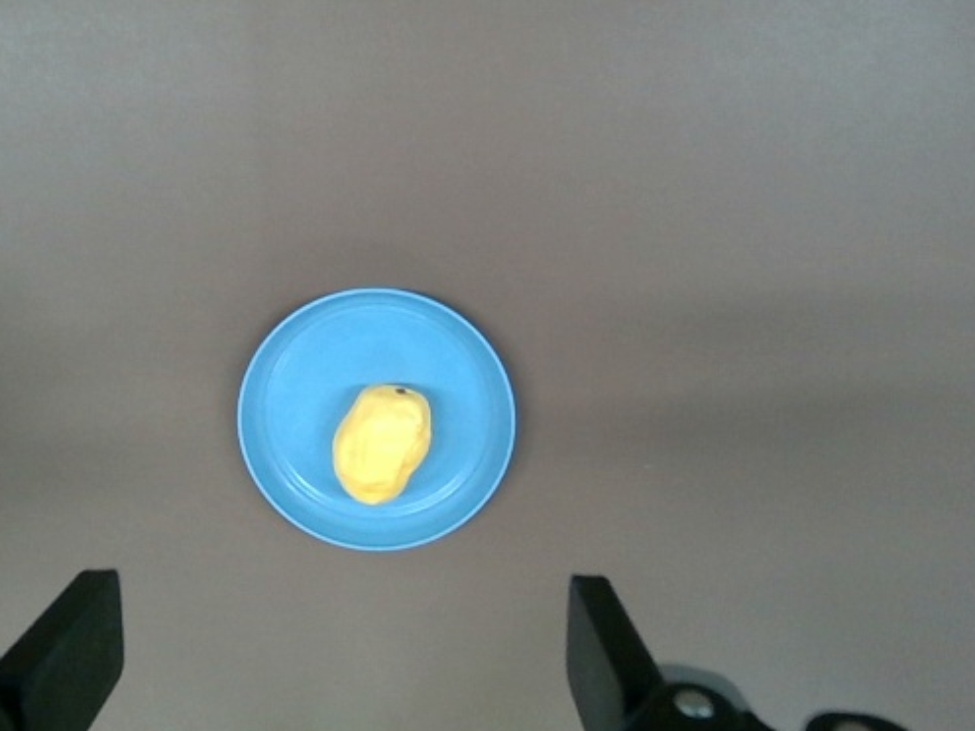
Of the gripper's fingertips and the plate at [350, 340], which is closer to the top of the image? the plate at [350, 340]
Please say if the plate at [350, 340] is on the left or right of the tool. left
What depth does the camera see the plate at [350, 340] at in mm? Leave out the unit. 547
